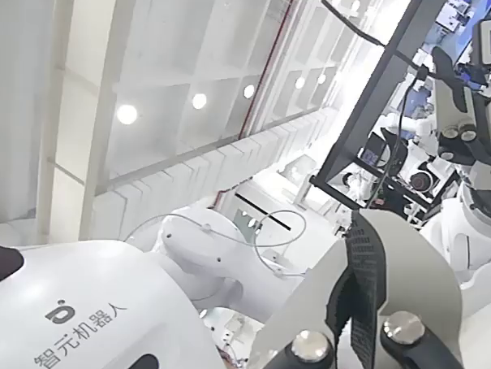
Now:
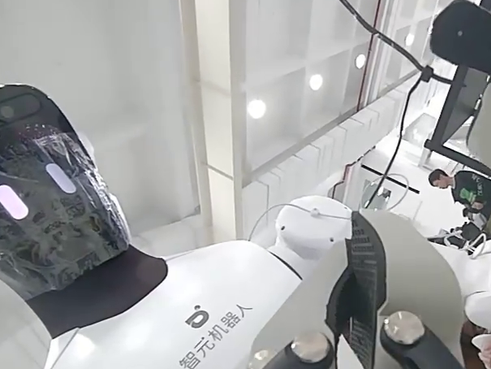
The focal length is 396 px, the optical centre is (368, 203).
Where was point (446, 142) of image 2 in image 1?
[330, 181]
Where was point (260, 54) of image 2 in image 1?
[137, 59]
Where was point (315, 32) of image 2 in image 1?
[203, 52]
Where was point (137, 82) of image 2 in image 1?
out of view
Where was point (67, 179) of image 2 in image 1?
out of view
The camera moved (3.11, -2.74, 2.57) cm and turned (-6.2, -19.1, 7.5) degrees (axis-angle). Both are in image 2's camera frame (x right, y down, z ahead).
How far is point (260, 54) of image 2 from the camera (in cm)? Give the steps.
In image 1: (137, 59)
Lens distortion: too large to triangulate
Depth by eye ~ 341.8 cm
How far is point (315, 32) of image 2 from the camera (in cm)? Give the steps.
In image 1: (203, 52)
Lens distortion: small
Without the rotation = (203, 52) rotated by (6.2, 19.1, -7.5) degrees = (320, 30)
Disparity in x = 320 - 315 = 5 px, too small to triangulate
Depth by eye ~ 388.7 cm
